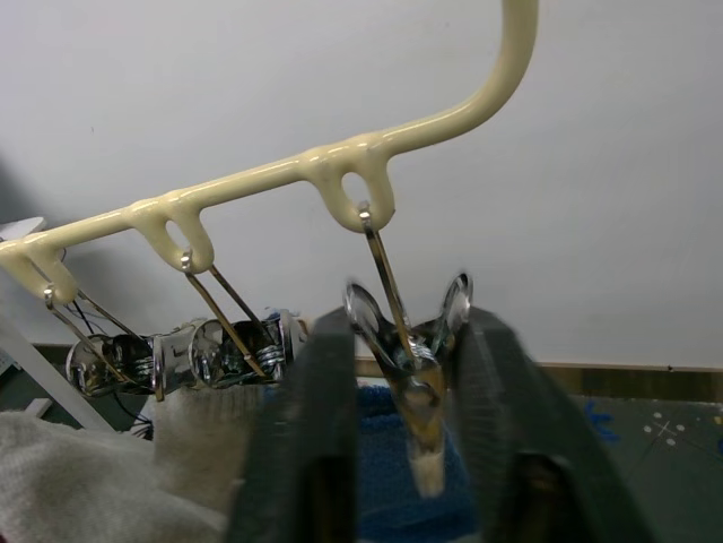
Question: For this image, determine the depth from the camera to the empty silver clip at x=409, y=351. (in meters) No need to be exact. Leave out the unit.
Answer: 0.09

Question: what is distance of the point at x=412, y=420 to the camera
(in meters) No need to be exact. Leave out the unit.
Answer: 0.11

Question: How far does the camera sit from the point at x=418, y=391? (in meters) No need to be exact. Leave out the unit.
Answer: 0.09

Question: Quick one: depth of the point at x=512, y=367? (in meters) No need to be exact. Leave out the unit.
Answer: 0.07

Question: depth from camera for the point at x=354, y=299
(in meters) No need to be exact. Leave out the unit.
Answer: 0.10

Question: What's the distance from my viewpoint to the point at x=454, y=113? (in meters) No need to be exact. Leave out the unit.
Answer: 0.09

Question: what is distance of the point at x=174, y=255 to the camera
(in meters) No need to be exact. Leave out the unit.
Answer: 0.13

